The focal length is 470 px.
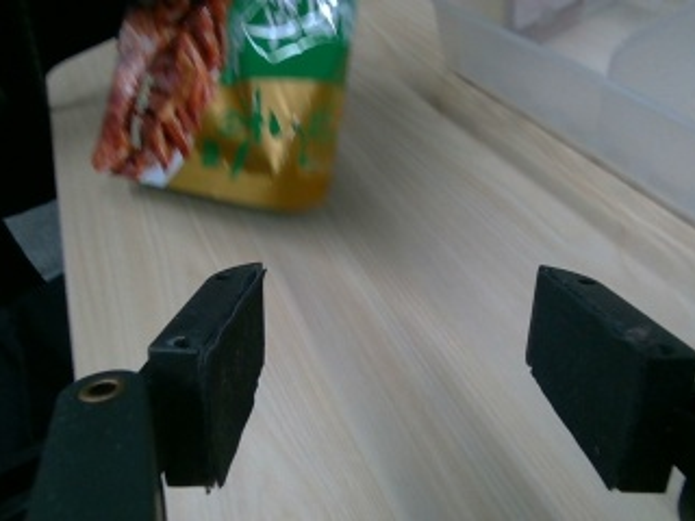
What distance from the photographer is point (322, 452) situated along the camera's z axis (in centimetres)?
17.8

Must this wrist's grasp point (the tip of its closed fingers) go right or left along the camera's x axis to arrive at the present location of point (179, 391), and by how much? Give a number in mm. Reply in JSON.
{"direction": "left", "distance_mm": 34}

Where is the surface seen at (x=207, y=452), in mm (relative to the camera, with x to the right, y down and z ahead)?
(-21, 29, 70)

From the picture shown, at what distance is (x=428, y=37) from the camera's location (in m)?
0.342

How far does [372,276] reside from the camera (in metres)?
0.223

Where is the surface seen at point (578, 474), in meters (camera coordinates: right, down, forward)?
(0.076, 0.070, 0.153)

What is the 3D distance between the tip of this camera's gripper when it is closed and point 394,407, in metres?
0.087

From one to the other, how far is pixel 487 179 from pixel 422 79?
10.7 centimetres

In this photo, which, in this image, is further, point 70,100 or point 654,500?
point 70,100

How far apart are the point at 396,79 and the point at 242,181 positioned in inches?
5.68

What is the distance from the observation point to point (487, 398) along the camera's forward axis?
0.577 feet

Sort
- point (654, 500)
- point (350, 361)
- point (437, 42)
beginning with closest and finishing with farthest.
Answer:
point (654, 500), point (350, 361), point (437, 42)

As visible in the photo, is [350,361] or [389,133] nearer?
[350,361]

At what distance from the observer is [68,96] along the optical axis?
1.367 feet

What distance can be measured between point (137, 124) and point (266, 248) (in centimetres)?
10.7

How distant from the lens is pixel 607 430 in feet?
0.246

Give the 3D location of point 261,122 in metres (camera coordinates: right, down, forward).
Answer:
(-0.040, -0.065, 0.223)

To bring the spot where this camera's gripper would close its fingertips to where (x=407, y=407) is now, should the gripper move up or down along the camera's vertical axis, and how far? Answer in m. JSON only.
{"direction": "down", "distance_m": 0.050}

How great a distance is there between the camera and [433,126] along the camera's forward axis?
279 mm

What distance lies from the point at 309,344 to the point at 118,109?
0.190m

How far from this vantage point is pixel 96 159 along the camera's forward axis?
0.291 m

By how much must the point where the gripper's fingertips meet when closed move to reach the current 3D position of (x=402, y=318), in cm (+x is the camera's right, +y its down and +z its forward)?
(1.4, 1.8, 9.3)

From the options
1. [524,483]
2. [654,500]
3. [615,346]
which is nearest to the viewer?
[615,346]

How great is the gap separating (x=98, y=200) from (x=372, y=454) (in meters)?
0.251

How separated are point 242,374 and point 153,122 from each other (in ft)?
0.736

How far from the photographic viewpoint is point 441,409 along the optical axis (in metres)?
0.177

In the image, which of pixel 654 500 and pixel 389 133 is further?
pixel 389 133
